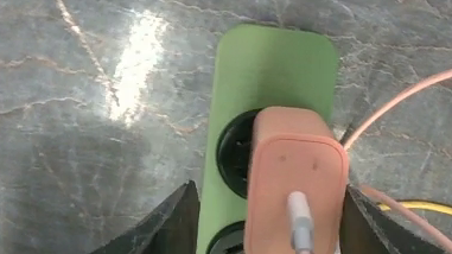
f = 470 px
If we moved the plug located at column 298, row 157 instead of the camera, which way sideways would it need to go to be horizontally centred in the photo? left
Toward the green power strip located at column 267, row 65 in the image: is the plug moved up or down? up
